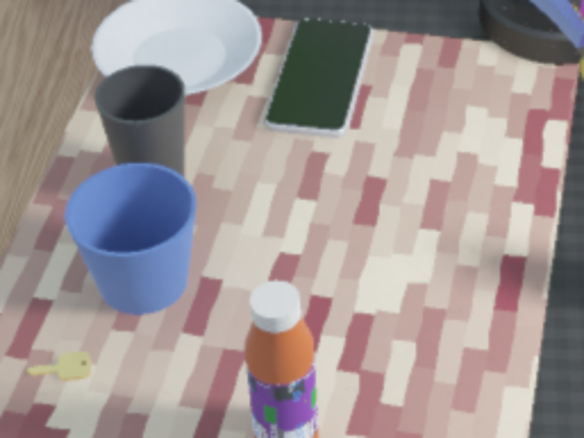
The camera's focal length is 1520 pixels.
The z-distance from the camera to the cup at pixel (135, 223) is 1130 millimetres.
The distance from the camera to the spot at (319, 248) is 1140 millimetres.
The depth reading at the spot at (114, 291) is 1083 millimetres.
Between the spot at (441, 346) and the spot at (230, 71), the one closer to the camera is the spot at (441, 346).
